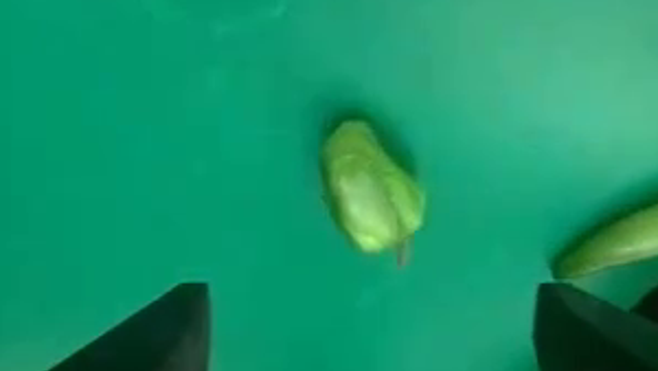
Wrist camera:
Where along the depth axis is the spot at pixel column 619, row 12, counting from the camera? 20.0 centimetres
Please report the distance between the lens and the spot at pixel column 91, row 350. 8.1 centimetres
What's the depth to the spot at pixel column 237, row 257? 24.3 centimetres
